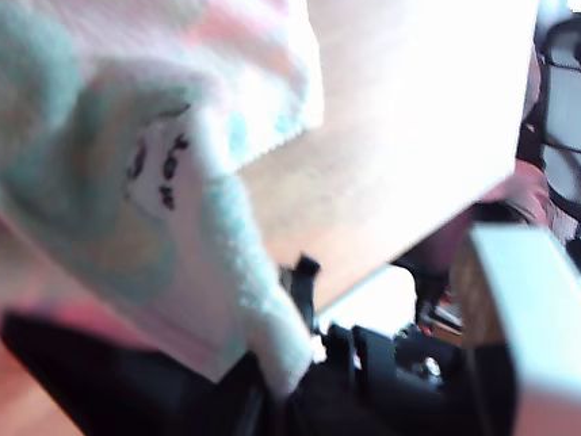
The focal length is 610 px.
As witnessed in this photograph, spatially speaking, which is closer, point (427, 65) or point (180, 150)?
point (180, 150)

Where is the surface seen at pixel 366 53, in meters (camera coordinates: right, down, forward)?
(0.055, -0.120, 0.453)

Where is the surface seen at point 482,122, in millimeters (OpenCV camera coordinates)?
(200, -100, 656)

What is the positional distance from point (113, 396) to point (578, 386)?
0.120 metres

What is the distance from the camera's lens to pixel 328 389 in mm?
106

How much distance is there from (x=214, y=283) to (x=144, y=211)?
0.033 metres

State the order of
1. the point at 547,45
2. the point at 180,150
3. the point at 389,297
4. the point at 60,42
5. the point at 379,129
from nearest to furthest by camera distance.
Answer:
the point at 180,150 → the point at 60,42 → the point at 379,129 → the point at 389,297 → the point at 547,45

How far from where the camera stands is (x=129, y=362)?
0.181 meters

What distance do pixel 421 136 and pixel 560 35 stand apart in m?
1.005

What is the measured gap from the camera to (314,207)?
455 mm

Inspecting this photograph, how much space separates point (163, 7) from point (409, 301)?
16.68 inches

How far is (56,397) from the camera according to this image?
0.182m

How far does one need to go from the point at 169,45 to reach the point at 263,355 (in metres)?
0.232

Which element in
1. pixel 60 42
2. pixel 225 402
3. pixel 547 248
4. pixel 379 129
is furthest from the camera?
pixel 379 129

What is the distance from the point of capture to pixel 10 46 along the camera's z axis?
231 millimetres

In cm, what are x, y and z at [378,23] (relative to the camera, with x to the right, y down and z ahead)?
(6.4, -14.2, 45.6)

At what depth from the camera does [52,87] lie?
9.52 inches

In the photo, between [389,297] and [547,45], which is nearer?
[389,297]

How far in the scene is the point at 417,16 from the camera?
498 millimetres

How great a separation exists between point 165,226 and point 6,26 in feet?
0.452

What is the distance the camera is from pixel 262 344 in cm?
11.7

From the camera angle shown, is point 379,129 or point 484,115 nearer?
point 379,129

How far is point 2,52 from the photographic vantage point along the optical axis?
9.03 inches
